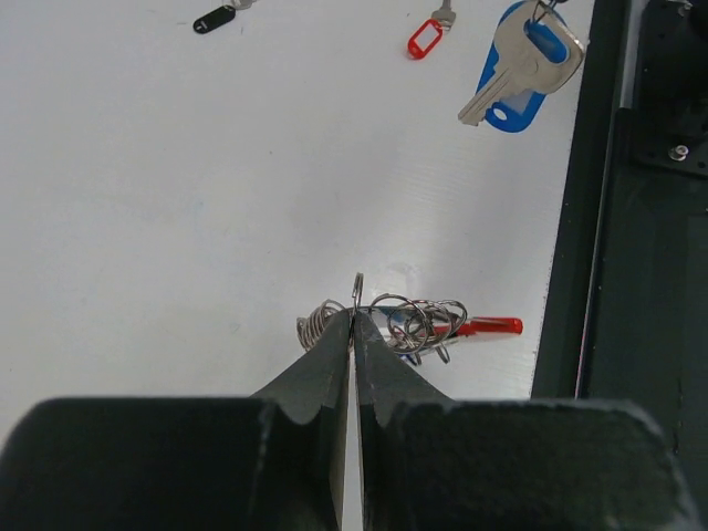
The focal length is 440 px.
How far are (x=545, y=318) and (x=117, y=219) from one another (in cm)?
36.9

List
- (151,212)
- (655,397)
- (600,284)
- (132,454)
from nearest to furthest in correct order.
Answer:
(132,454) < (655,397) < (600,284) < (151,212)

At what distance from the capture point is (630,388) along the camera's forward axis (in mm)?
307

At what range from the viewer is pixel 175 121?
1.360 feet

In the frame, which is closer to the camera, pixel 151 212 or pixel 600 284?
pixel 600 284

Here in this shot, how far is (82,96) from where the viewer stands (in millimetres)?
430

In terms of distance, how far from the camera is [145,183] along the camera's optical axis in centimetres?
39.1

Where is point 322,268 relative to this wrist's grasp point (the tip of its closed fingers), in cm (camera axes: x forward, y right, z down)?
(20.5, -2.6, -2.1)

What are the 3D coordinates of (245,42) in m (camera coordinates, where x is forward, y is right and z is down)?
(0.446, -0.115, -0.238)

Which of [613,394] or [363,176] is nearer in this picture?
[613,394]

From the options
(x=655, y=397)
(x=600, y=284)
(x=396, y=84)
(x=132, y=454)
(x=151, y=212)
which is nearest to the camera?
(x=132, y=454)

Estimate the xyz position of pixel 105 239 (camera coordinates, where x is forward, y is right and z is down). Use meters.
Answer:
(0.373, -0.217, -0.028)

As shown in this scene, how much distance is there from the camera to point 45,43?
0.458 metres

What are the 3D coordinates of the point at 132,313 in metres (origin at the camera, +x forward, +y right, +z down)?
(0.348, -0.181, 0.033)

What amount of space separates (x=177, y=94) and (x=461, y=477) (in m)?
0.476

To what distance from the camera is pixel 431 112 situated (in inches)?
15.89

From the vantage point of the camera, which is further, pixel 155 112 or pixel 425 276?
pixel 155 112

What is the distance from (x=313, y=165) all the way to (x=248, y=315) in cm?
14.6

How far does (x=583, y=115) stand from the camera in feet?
1.307

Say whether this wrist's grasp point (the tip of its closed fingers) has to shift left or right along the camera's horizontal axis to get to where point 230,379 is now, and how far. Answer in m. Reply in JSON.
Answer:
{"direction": "left", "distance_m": 0.093}

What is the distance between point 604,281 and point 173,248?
352 mm

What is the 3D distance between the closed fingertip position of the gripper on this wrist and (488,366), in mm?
205

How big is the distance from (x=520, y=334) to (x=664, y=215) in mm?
161

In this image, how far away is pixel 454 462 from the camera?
0.031 m

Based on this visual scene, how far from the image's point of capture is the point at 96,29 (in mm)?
462

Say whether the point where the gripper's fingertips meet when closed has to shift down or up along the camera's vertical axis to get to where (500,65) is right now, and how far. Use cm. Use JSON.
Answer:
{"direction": "up", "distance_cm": 7.5}

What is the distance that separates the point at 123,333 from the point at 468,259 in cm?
28.2
